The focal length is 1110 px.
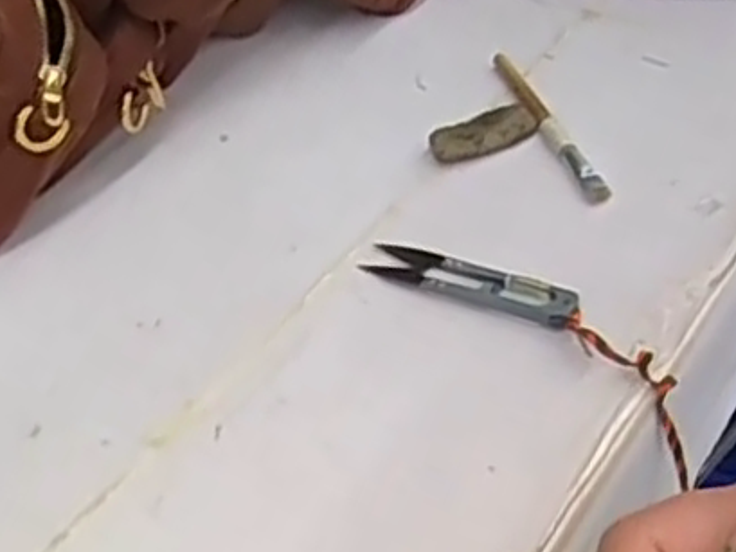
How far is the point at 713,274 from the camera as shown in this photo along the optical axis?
1.482 ft

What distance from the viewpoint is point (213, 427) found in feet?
1.478

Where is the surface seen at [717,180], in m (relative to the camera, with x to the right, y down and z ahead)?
(0.161, -0.044, 0.497)

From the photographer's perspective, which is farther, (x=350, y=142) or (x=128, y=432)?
(x=350, y=142)

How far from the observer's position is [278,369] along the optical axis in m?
0.467

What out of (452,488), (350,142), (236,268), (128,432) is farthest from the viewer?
(350,142)

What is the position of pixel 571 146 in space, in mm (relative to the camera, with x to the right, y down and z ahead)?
(99, -63, 532)

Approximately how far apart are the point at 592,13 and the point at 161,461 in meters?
0.356

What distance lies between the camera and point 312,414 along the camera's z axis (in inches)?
17.54

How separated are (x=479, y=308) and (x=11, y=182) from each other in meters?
0.225

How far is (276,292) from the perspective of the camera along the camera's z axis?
19.77 inches

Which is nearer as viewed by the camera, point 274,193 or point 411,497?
point 411,497

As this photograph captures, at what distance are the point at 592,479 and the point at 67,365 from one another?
23.2 cm

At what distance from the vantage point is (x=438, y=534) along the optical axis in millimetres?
393

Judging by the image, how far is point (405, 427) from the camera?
43.3cm

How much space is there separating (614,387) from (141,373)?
0.197m

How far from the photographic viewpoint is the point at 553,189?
0.519 m

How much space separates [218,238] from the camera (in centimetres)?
54.6

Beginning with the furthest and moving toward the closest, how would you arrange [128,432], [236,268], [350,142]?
[350,142] → [236,268] → [128,432]

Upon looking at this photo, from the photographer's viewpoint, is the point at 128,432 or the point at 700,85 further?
the point at 700,85

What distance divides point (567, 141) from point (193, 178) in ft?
0.631

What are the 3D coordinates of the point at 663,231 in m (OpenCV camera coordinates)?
(0.133, -0.020, 0.488)

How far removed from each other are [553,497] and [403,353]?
0.097m
